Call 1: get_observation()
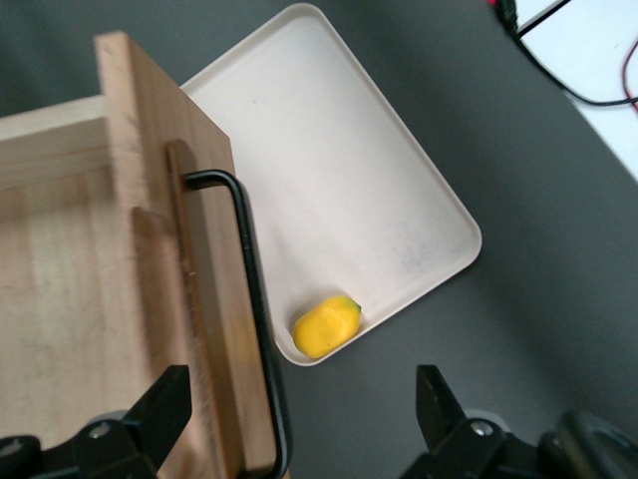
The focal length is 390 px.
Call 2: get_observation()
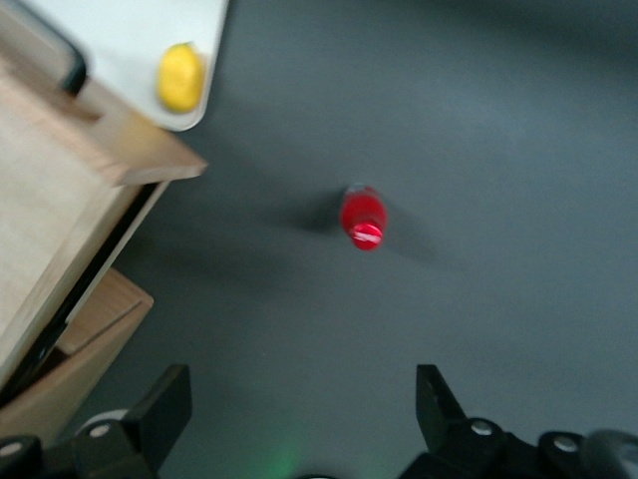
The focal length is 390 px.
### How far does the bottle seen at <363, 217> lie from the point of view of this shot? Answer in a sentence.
It's roughly 38.2 cm from the lens.

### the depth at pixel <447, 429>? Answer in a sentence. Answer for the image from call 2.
The depth is 10.3 cm.

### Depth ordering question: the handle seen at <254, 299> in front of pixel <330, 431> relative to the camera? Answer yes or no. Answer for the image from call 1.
yes

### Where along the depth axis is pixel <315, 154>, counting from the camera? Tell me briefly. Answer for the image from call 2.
Close to 52.7 cm.

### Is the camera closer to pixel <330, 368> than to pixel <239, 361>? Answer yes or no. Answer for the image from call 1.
no

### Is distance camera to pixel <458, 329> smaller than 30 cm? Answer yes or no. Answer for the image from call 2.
no

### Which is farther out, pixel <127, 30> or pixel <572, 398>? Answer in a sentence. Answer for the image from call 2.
My answer is pixel <572, 398>.

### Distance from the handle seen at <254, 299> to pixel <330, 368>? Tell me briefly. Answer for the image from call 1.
About 29.6 cm.

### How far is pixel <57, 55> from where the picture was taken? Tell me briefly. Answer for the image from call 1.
Estimated at 53.0 cm.

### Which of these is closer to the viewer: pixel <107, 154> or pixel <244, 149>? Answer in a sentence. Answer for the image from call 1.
That would be pixel <107, 154>.

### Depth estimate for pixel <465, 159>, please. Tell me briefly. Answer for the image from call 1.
Depth: 44.3 cm.

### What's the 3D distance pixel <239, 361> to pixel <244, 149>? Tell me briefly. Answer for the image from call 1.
roughly 32.0 cm

